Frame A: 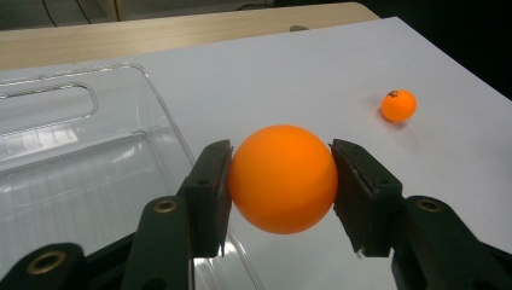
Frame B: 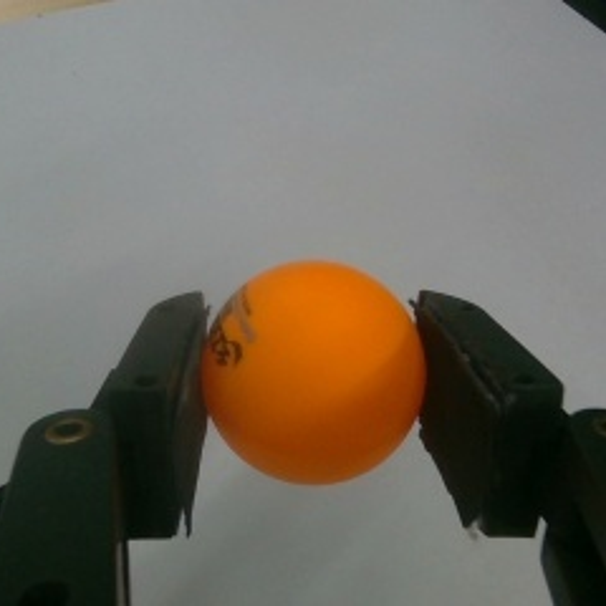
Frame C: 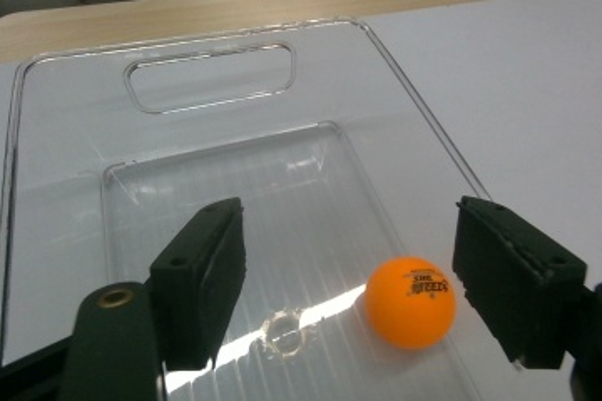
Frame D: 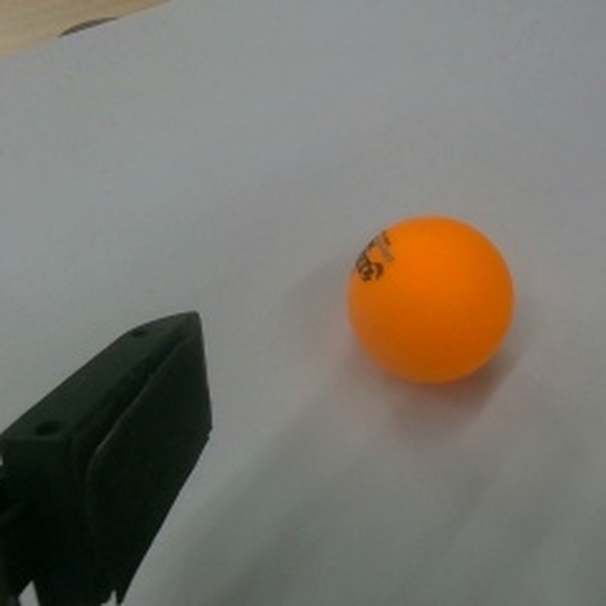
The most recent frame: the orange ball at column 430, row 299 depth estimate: 118 mm
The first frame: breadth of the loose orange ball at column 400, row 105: 41 mm
